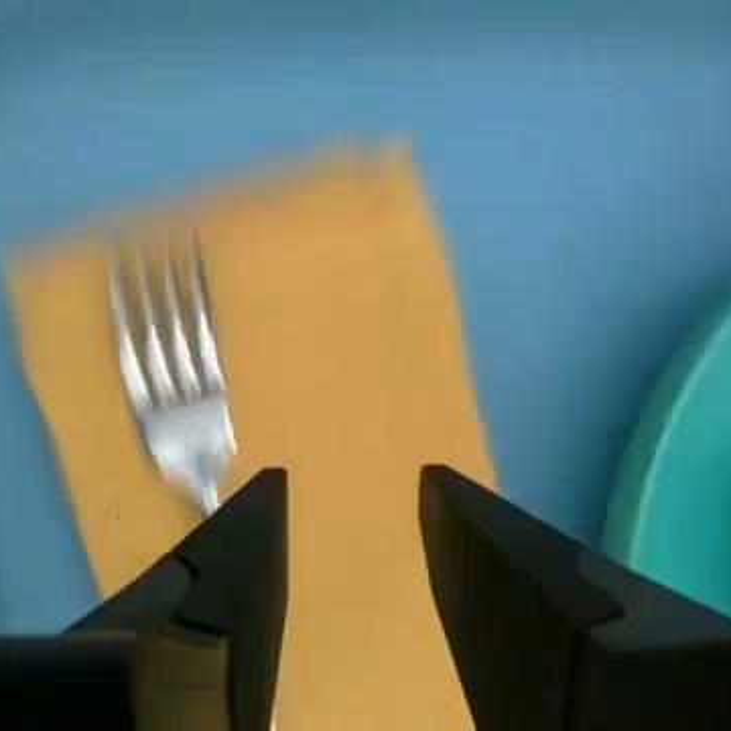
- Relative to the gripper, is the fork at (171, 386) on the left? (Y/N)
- Y
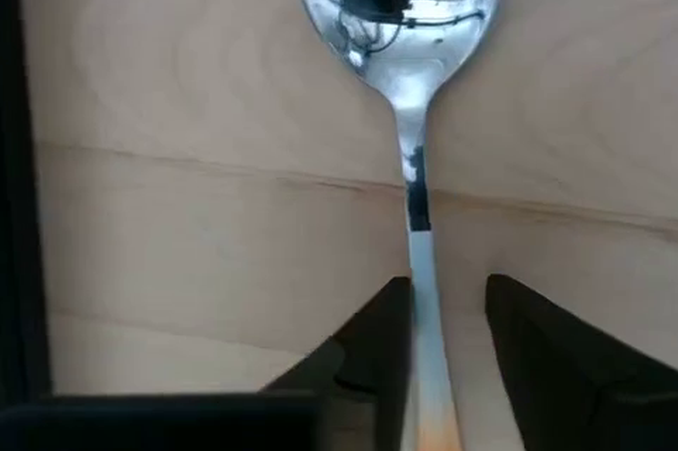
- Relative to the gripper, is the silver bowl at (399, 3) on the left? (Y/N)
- Y
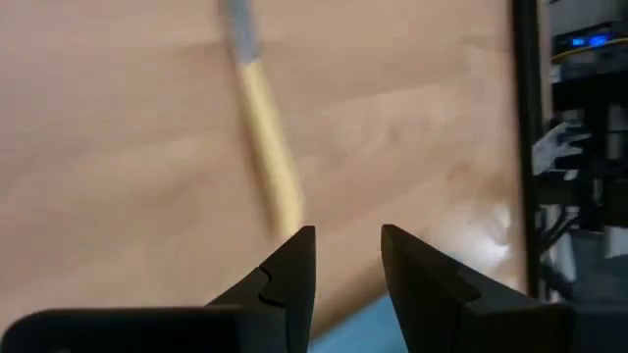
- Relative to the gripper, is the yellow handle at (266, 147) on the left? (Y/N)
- Y
